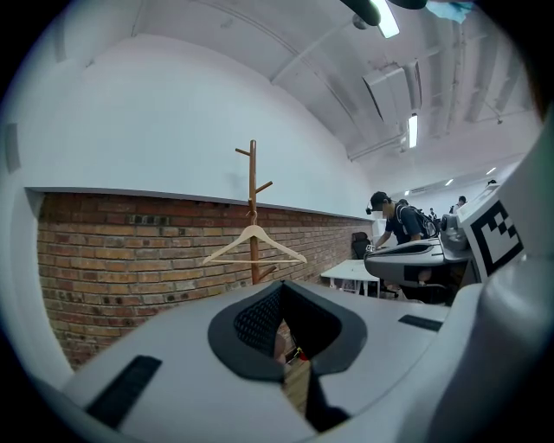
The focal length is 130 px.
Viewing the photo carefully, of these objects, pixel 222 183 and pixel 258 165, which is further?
pixel 258 165

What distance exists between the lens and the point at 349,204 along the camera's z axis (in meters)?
1.93

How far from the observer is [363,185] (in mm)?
3084

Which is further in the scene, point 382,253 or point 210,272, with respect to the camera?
point 210,272

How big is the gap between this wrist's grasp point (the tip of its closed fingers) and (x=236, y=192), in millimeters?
694

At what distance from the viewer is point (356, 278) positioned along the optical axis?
3.334 feet

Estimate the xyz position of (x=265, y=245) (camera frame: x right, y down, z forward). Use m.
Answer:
(-0.098, 0.188, 0.952)

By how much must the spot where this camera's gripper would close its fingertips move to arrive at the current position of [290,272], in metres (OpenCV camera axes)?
(0.093, 0.398, 0.949)

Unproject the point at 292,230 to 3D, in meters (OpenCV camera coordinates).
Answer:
(0.123, 0.096, 1.167)

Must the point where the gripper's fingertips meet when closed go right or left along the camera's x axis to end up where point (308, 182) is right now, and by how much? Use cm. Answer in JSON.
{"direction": "right", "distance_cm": 28.8}

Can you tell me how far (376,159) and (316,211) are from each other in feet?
12.23

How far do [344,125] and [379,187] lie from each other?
2859 millimetres

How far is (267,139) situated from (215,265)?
3.298ft

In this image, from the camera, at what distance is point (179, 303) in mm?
521

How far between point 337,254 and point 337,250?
0.198 ft

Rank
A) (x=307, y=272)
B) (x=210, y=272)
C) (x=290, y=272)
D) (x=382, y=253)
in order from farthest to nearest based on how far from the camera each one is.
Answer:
(x=307, y=272) > (x=290, y=272) > (x=210, y=272) > (x=382, y=253)

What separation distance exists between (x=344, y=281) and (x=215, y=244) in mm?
1278

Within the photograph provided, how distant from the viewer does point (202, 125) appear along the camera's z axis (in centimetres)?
62.3

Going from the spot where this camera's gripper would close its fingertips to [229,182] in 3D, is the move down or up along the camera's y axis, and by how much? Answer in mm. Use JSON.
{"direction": "up", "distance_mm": 269}

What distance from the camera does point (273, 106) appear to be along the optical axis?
3.674 feet

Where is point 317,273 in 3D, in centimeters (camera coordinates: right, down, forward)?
(41.0, 57.2, 129.5)

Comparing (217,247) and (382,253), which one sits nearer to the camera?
(382,253)

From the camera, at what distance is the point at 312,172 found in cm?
132.2

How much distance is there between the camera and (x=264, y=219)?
0.99m

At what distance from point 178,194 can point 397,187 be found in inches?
215.62

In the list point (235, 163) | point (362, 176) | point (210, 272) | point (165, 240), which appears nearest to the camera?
point (165, 240)

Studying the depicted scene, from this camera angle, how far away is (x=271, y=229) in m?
1.02
